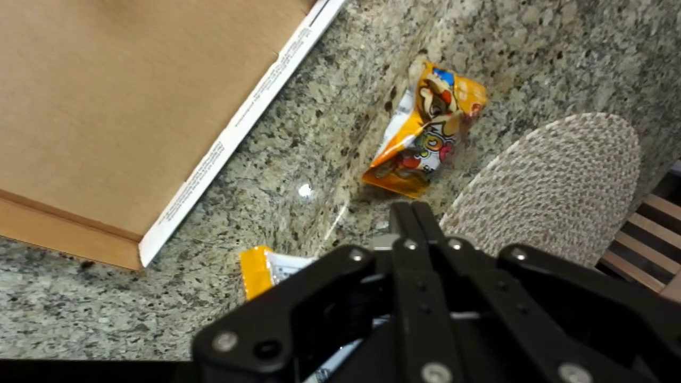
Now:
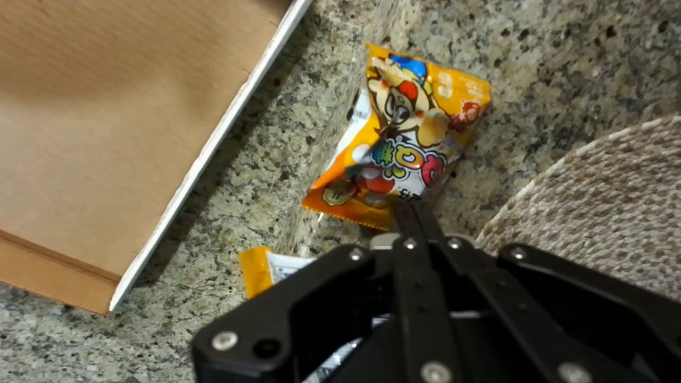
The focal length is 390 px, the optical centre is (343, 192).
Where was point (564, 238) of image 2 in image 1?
[509, 195]
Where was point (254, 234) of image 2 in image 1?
[263, 194]
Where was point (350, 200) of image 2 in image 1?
[389, 174]
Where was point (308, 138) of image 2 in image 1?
[318, 112]
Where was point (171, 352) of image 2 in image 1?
[180, 299]
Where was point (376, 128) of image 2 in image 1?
[420, 123]
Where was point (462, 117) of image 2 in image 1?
[470, 114]
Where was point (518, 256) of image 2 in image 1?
on the gripper
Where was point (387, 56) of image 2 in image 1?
[432, 69]
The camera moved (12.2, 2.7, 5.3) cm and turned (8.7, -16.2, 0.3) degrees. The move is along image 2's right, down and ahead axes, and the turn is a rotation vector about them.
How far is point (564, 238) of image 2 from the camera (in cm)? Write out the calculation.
Match in image 1: (509, 195)
Lens distortion: small
Without the rotation = (509, 195) rotated by (-8.7, 16.2, -0.3) degrees = (666, 260)
Shift in x = 666 - 564 = 102 px
Pixels from centre = 666 - 343 = 323 px
Depth = (focal length * move right - pixels from centre * move ahead) / shift = (390 * 12.2 - 323 * 5.3) / 102 = (4758 - 1711.9) / 102 = 3046.1 / 102 = 29.9 cm
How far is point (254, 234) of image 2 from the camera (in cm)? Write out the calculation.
Match in image 1: (263, 194)
Lens distortion: small
Without the rotation = (263, 194) rotated by (-8.7, 16.2, -0.3) degrees = (375, 254)
Shift in x = 375 - 254 = 121 px
Pixels from centre = 375 - 343 = 32 px
Depth = (focal length * move right - pixels from centre * move ahead) / shift = (390 * 12.2 - 32 * 5.3) / 121 = (4758 - 169.6) / 121 = 4588.4 / 121 = 37.9 cm
